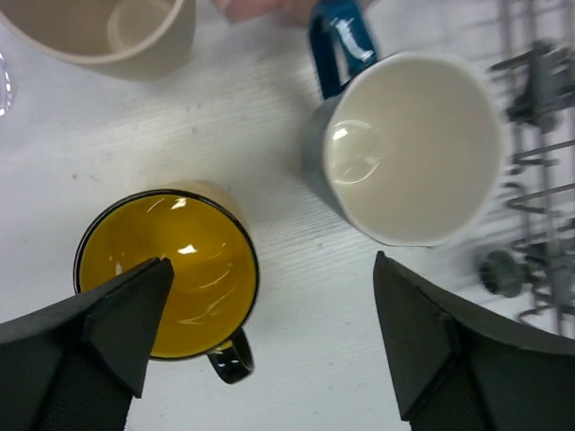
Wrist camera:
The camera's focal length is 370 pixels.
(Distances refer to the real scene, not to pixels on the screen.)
Input: How distant is pixel x=182, y=58 from pixel x=282, y=186? No need to be exact. Spell it out.
Output: Ten centimetres.
Input: 40 centimetres: is pixel x=182, y=58 farther than that from the camera? Reply YES or NO.
Output: NO.
Input: Pixel x=281, y=165 is how far from the camera? No need to be exact. Spell it out.
Output: Twenty-six centimetres.
Input: Is pixel x=335, y=14 farther from the camera than pixel x=306, y=25, or is it the other way around?
Output: Pixel x=306, y=25.
Input: Taking depth into account, what's the distance between pixel x=310, y=396 and pixel x=306, y=25? No need to be exact. Spell it out.
Output: Twenty-eight centimetres.
Input: From the camera's point of view, which is nearer: pixel x=282, y=186 or pixel x=167, y=28?
Output: Pixel x=167, y=28.
Input: Determine the distance from pixel x=281, y=165 to pixel x=167, y=28. No need to be exact. Spell it out.
Output: Thirteen centimetres.
